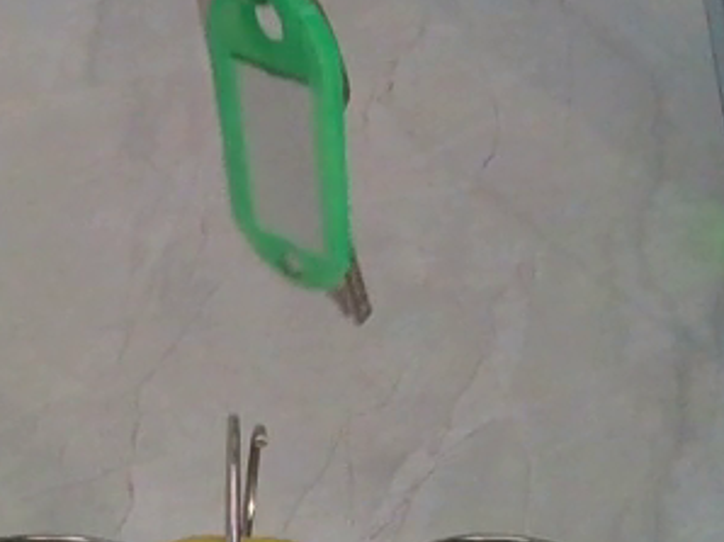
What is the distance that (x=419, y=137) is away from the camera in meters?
0.50

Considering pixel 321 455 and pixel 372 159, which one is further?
pixel 372 159

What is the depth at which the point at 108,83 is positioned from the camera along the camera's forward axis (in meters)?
0.52

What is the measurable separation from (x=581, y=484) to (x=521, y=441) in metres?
0.03

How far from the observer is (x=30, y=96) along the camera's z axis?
0.51 metres

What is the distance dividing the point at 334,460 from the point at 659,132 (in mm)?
256

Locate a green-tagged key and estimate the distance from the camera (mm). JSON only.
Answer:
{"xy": [283, 132], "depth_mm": 121}

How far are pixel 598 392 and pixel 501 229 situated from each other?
0.307 feet

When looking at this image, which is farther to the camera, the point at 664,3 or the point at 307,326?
the point at 664,3

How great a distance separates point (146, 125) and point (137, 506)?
0.731 ft

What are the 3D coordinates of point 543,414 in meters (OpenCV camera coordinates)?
(0.069, 0.055, 0.388)

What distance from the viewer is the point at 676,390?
1.313 ft

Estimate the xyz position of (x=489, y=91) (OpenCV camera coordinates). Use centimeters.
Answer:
(6.7, -9.7, 52.6)

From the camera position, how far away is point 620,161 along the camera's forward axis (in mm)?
491

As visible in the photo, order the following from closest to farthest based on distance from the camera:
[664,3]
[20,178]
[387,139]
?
[20,178] < [387,139] < [664,3]

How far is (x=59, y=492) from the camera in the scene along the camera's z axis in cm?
35.0

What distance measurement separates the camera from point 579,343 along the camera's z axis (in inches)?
16.25

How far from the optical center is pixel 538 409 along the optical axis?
0.39 metres

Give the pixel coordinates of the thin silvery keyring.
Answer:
[241,487]
